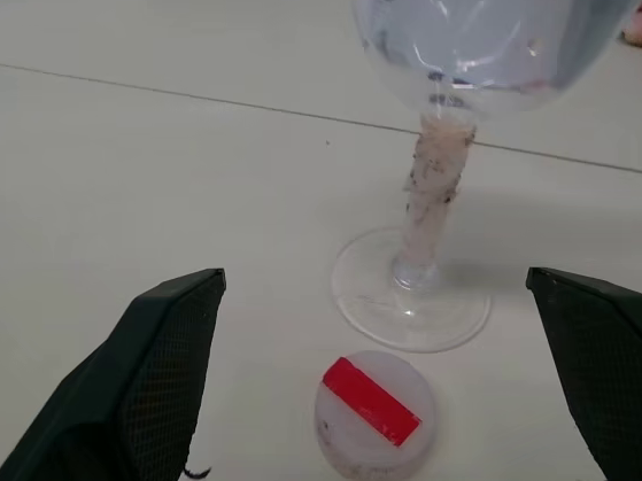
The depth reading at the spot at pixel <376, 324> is 7.5 inches.
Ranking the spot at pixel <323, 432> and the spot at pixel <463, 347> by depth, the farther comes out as the spot at pixel <463, 347>.
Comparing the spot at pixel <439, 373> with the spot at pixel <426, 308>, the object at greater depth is the spot at pixel <426, 308>.
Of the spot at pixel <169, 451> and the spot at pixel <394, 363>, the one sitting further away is the spot at pixel <394, 363>.
